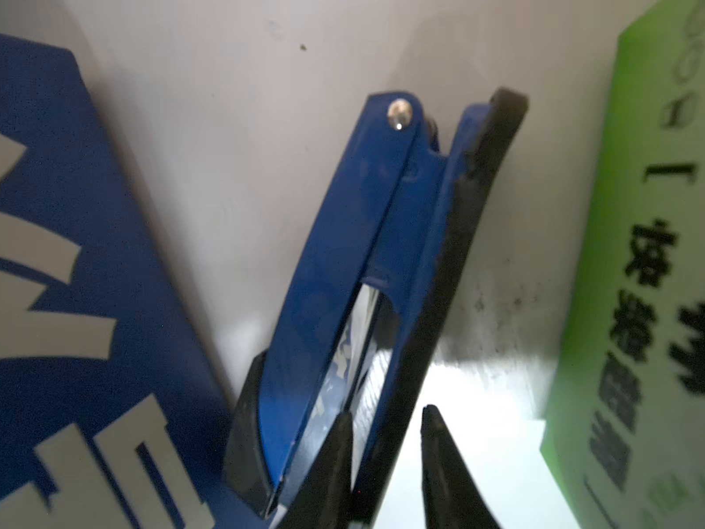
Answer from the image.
Pixel (148, 123) is at a depth of 117 mm.
Out of pixel (250, 61) and pixel (258, 288), the one further from the camera is pixel (258, 288).
Of pixel (219, 425) and pixel (58, 169), the more remote from the camera is pixel (219, 425).
